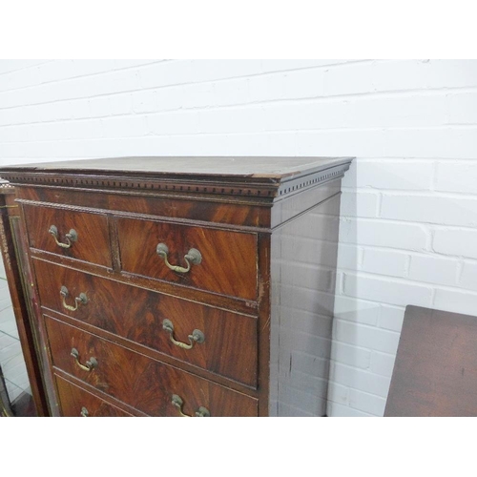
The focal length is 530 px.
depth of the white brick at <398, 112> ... 117.6 centimeters.
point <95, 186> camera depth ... 103.8 centimeters.
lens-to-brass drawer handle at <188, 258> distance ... 94.8 centimeters.
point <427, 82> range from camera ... 113.4 centimeters.
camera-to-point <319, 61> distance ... 123.5 centimeters.
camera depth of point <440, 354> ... 105.2 centimeters.
